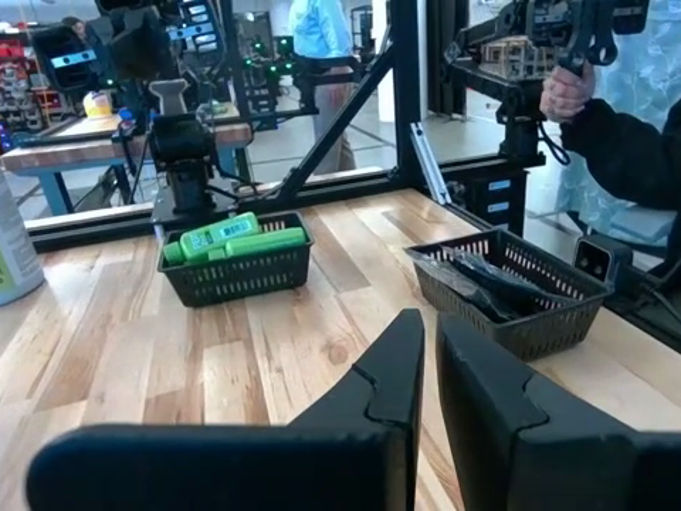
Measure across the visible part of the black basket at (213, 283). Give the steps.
Actual span ≈ 14.6 cm
Edge pixels: (166, 275), (310, 245)
Span in the image = √((310 - 166)² + (275 - 245)²) = 147 px
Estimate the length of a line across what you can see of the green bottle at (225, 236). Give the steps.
Actual span ≈ 10.1 cm
Edge pixels: (164, 257), (259, 226)
Span in the image = √((259 - 164)² + (257 - 226)²) = 100 px
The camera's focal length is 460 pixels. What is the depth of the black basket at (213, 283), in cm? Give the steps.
Distance = focal length · actual span / span in the image = 460 · 14.6 / 147 = 45.7 cm
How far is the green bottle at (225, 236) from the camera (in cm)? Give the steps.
Distance = focal length · actual span / span in the image = 460 · 10.1 / 100 = 46.5 cm
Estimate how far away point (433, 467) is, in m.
0.287
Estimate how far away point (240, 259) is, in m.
0.471
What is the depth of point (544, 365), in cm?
36.2
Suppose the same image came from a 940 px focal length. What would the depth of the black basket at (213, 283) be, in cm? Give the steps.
Distance = focal length · actual span / span in the image = 940 · 14.6 / 147 = 93.4 cm
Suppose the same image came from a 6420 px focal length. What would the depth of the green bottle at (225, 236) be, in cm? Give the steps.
Distance = focal length · actual span / span in the image = 6420 · 10.1 / 100 = 648.4 cm
